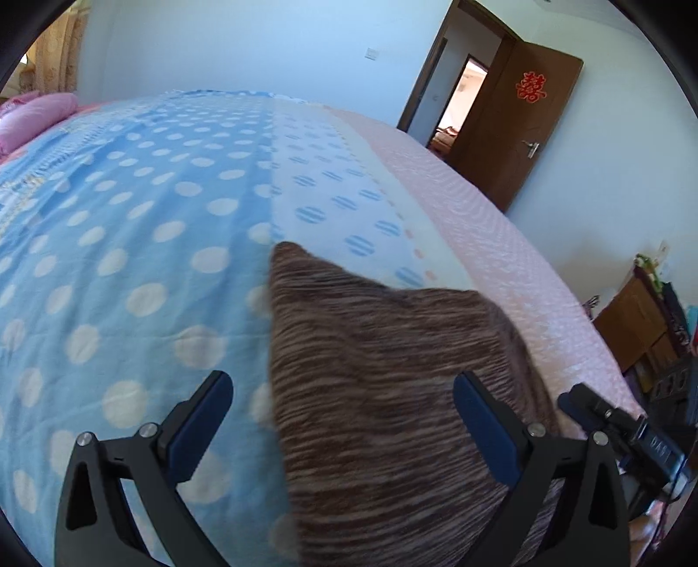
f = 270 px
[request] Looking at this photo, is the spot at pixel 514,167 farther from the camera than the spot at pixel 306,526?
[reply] yes
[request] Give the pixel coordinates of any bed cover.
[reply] 131,244
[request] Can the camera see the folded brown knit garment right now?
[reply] yes
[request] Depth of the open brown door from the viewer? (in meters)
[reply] 1.473
